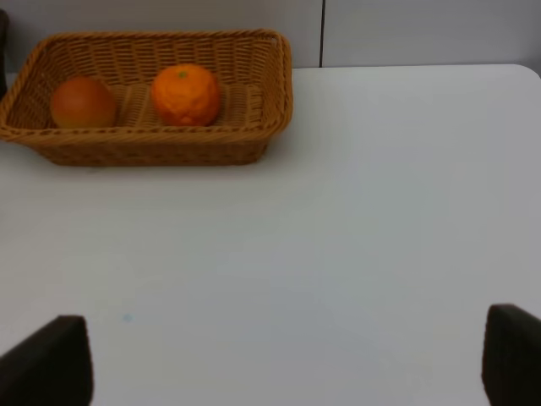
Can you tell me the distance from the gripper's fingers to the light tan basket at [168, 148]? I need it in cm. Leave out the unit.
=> 42.2
